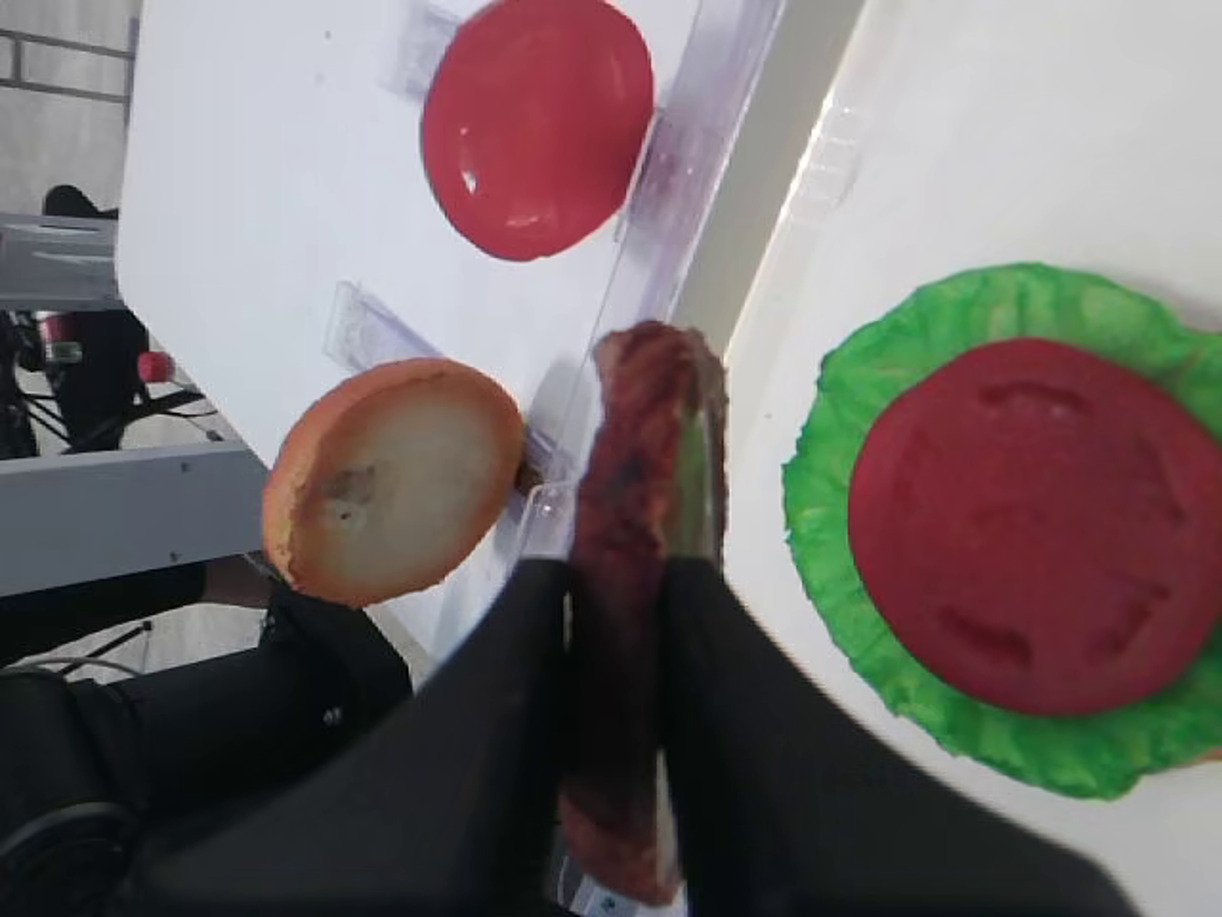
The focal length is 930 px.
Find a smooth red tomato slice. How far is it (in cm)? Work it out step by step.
Position in the image: (1037, 491)
Opposite edges: (1035, 341), (1035, 713)
Span in pixels = 713 - 341 = 372 px
True span ≈ 8.0 cm
Distance from the camera = focal length × true span / span in pixels = 930 × 8.0 / 372 = 20.0 cm
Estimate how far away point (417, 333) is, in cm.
41.3
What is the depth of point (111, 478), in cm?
88.3
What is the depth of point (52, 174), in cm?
328.8
